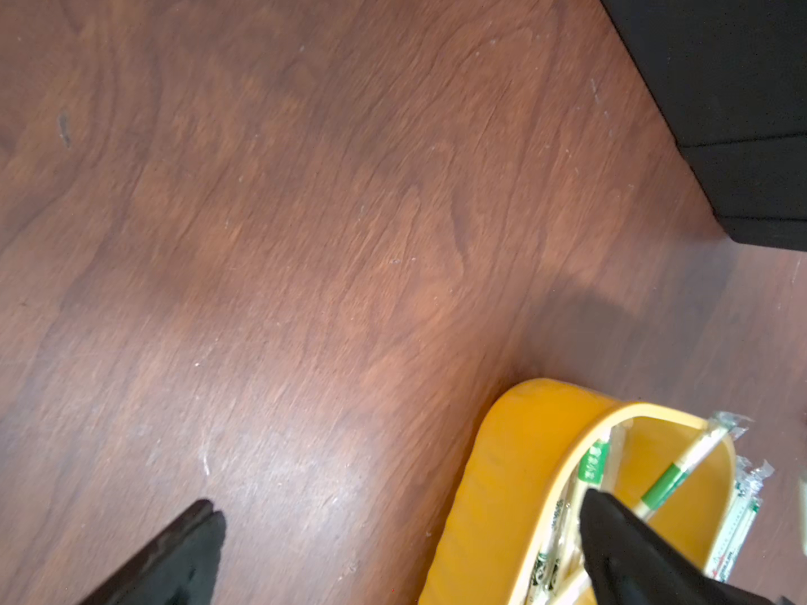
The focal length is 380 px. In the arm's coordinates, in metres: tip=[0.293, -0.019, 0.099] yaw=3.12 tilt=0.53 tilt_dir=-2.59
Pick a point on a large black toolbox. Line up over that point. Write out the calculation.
Large black toolbox: pixel (792, 51)
Where the gripper would land: (324, 374)
Gap right in the picture ≈ 0.186 m
Gap up in the picture ≈ 0.130 m
Picture right, in the arm's axes = (cos(yaw), sin(yaw)) = (cos(3.12), sin(3.12)) = (-1.000, 0.022)
Picture up, in the arm's axes = (-sin(yaw), cos(yaw)) = (-0.022, -1.000)
Move = gap right × picture right + gap up × picture up = 0.186 × (-1.000, 0.022) + 0.130 × (-0.022, -1.000) = (-0.189, -0.126) m
Goal = tip + move = (0.293, -0.019) + (-0.189, -0.126) = (0.104, -0.145) m
Length of the move = √((-0.189)² + (-0.126)²) = 0.227 m
Already lined up (within 0.02 m)? 0.227 ≥ 0.02, so no
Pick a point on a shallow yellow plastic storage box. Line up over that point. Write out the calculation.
Shallow yellow plastic storage box: pixel (547, 419)
Where the gripper would land: (324, 374)
Gap right in the picture ≈ 0.093 m
Gap up in the picture ≈ -0.022 m
Picture right, in the arm's axes = (cos(yaw), sin(yaw)) = (cos(3.12), sin(3.12)) = (-1.000, 0.022)
Picture up, in the arm's axes = (-sin(yaw), cos(yaw)) = (-0.022, -1.000)
Move = gap right × picture right + gap up × picture up = 0.093 × (-1.000, 0.022) + (-0.022) × (-0.022, -1.000) = (-0.093, 0.024) m
Goal = tip + move = (0.293, -0.019) + (-0.093, 0.024) = (0.200, 0.005) m
Length of the move = √((-0.093)² + 0.024²) = 0.096 m
Already lined up (within 0.02 m)? 0.096 ≥ 0.02, so no
